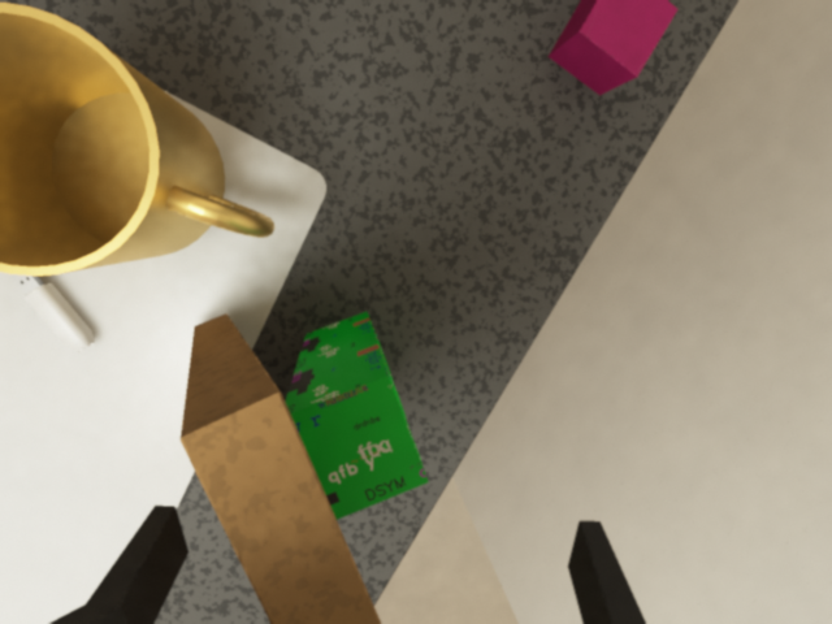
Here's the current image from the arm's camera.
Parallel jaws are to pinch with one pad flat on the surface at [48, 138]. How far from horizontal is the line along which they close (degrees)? around 1 degree
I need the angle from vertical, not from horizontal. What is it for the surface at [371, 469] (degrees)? around 90 degrees
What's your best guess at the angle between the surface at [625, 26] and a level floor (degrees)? around 0 degrees
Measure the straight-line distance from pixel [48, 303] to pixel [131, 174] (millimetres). around 80 mm
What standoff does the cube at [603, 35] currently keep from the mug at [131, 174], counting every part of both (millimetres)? around 180 mm
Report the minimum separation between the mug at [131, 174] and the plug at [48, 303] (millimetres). around 30 mm
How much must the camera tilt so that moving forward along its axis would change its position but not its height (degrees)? around 77 degrees
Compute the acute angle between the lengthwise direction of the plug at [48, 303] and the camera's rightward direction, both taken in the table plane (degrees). around 57 degrees
